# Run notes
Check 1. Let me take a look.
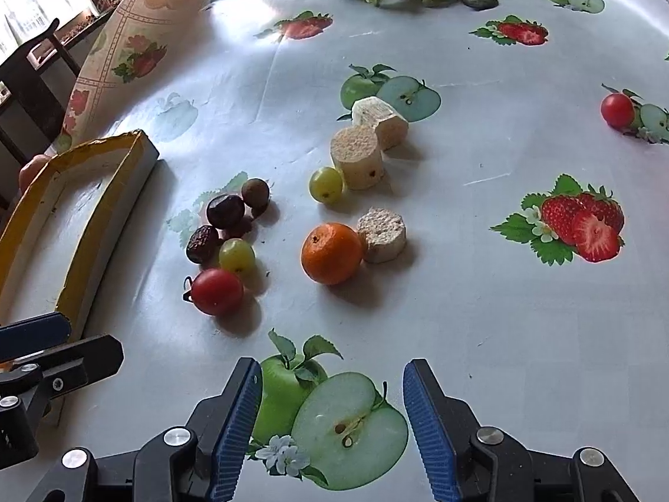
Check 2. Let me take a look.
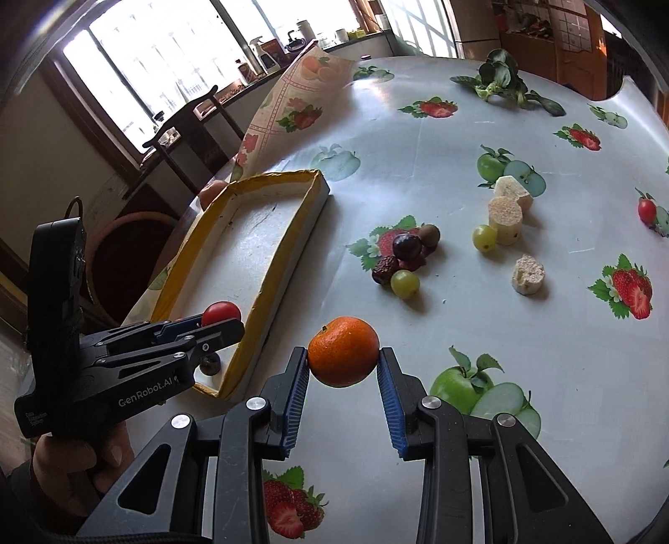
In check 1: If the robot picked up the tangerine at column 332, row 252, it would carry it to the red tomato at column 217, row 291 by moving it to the left in the frame.
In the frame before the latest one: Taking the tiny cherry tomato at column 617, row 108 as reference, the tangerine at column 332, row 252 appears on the left side in the photo.
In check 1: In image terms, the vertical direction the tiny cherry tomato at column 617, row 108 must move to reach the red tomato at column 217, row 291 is down.
